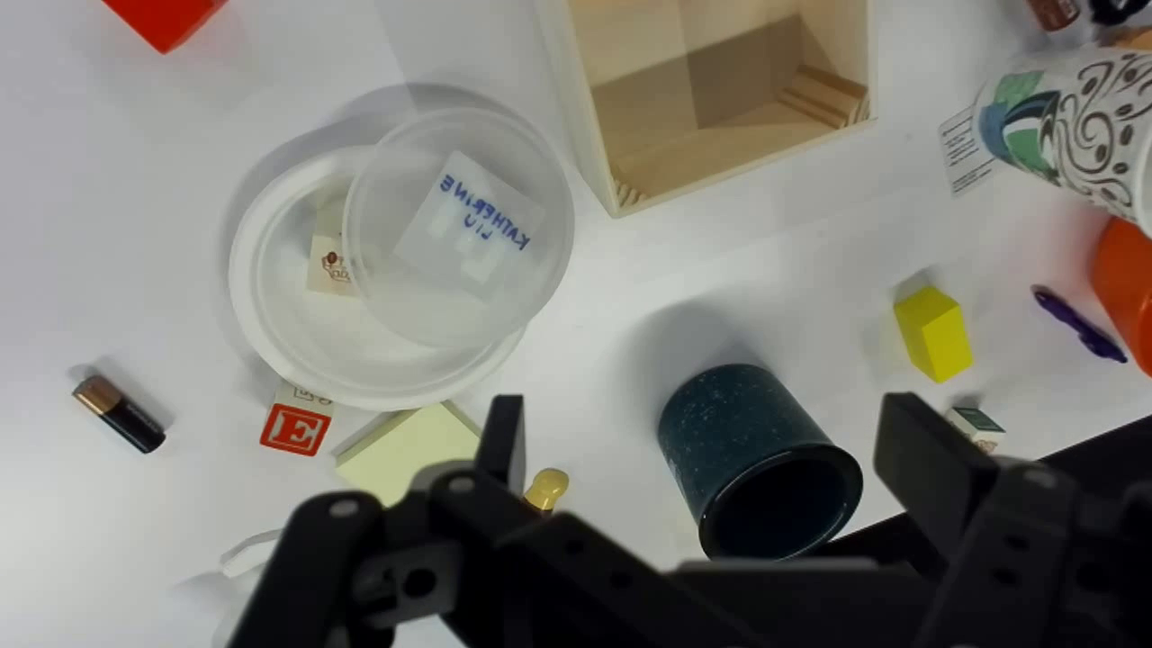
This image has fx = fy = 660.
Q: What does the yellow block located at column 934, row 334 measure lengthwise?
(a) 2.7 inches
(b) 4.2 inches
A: a
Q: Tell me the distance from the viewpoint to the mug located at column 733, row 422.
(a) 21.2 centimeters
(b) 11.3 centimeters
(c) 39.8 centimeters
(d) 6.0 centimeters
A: c
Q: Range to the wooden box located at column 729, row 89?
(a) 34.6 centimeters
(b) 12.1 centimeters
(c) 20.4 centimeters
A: a
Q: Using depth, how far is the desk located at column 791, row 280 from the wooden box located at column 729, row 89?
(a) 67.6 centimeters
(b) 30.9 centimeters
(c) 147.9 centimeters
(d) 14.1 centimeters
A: d
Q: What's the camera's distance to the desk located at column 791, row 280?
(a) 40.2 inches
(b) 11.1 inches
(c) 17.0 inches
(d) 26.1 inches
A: c
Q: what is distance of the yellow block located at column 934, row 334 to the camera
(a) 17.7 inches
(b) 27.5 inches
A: a
